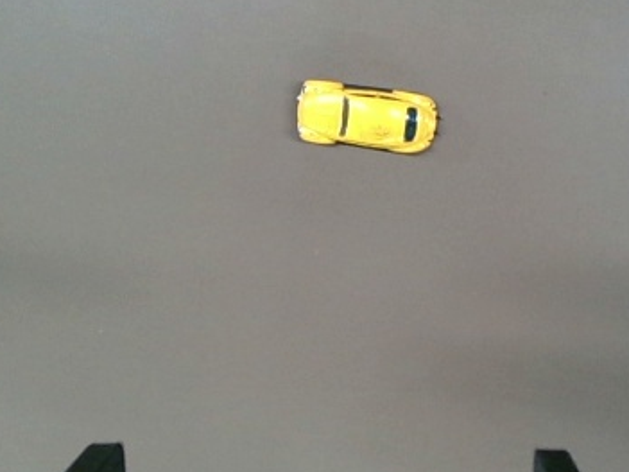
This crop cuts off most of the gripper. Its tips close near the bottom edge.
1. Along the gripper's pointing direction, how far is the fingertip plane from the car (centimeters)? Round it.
Around 37 cm forward.
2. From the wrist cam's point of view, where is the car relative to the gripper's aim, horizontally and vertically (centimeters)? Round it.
The move is 0 cm right and 9 cm up.
